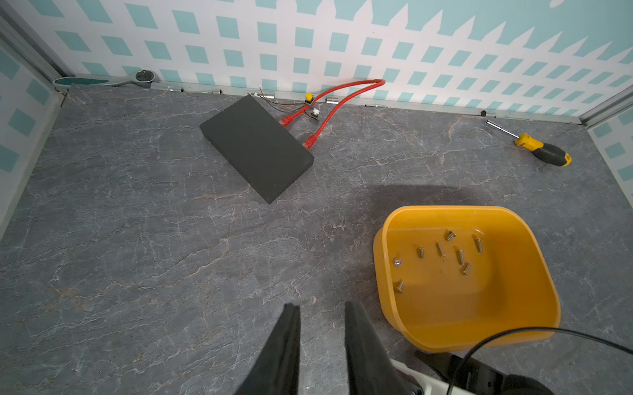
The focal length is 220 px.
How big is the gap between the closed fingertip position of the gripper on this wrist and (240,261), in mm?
240

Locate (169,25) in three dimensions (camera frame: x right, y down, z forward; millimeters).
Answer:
(-227, -237, 334)

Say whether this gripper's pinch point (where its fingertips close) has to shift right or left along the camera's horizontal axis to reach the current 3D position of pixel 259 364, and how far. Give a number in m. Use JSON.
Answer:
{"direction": "left", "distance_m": 0.017}

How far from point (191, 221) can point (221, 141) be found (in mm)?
119

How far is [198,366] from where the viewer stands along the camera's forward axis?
257mm

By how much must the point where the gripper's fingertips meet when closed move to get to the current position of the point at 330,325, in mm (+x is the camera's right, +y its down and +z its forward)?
(15, 117, 200)

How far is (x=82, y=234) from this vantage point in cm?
28.4

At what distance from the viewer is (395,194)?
0.391 meters

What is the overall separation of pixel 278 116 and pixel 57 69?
1.202 feet

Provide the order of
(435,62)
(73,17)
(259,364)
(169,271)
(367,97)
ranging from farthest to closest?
(367,97), (435,62), (73,17), (169,271), (259,364)

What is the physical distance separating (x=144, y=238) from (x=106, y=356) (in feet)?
0.407

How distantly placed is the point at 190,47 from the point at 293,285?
0.393m

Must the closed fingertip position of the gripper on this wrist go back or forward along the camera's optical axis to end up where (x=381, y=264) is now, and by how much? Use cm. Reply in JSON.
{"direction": "forward", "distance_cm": 19.9}

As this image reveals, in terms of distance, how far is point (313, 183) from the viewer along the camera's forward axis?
0.370 m

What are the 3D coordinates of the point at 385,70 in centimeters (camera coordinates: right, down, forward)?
(13.1, -22.5, 43.6)

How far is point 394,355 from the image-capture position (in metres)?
0.296

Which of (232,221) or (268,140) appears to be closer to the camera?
(232,221)

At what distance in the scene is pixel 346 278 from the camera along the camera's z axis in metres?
0.322

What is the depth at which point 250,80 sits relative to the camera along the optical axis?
0.432 meters

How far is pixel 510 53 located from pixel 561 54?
0.112 m

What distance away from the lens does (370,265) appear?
1.100ft

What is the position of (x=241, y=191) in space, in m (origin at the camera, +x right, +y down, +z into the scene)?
(-0.120, -0.001, 0.342)

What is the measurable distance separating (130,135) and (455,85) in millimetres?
627

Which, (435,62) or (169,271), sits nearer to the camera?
(169,271)

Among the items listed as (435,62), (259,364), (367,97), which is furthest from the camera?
(367,97)

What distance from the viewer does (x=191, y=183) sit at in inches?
13.09

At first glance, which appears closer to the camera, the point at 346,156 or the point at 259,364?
the point at 259,364
